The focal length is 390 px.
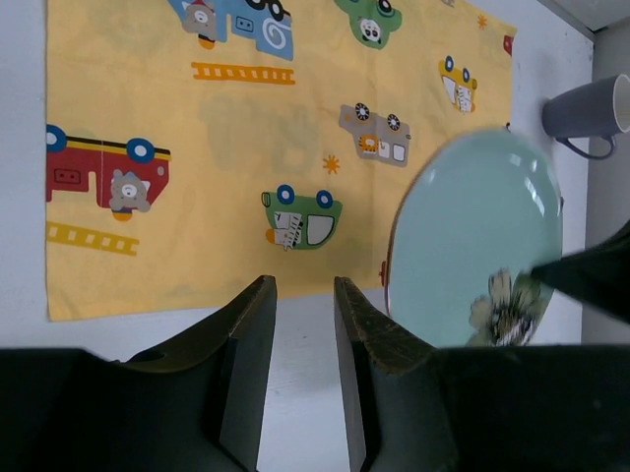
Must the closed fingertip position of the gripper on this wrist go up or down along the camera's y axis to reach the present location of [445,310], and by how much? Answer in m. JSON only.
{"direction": "down", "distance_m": 0.037}

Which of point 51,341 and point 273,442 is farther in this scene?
point 273,442

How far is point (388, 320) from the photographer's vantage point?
3.79 inches

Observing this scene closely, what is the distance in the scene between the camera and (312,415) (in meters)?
0.38

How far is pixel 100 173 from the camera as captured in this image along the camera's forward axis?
10.51 inches

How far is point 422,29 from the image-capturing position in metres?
0.45

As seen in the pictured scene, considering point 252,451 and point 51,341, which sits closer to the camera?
point 252,451

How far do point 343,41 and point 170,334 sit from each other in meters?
0.32

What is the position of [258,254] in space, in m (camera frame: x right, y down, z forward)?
(-0.052, 0.011, 0.339)

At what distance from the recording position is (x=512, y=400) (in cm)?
3.1

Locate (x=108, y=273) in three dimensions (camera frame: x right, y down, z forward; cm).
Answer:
(-14.9, 2.3, 27.2)

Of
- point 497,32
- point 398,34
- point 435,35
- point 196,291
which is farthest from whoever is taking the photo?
point 497,32

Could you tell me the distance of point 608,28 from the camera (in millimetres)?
757

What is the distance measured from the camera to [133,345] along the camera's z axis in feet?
0.93

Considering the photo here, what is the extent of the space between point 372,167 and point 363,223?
2.38 inches

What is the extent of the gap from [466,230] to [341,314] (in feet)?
0.70

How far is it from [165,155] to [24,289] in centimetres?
12.9

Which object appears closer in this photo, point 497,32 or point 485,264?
point 485,264

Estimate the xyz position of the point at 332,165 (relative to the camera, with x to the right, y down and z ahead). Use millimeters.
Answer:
(14, -75, 379)

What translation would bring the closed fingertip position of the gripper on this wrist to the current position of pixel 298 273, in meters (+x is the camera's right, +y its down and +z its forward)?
(-0.012, 0.014, 0.214)

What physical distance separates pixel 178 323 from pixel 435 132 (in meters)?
0.36

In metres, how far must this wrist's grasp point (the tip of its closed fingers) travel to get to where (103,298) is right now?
0.19

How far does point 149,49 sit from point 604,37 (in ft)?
2.92

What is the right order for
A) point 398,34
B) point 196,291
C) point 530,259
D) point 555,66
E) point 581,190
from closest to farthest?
point 196,291, point 530,259, point 398,34, point 555,66, point 581,190

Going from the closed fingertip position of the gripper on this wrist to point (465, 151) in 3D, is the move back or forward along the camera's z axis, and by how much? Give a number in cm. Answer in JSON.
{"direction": "forward", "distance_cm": 13.2}

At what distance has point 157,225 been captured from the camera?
290mm

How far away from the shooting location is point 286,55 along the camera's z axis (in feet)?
1.13
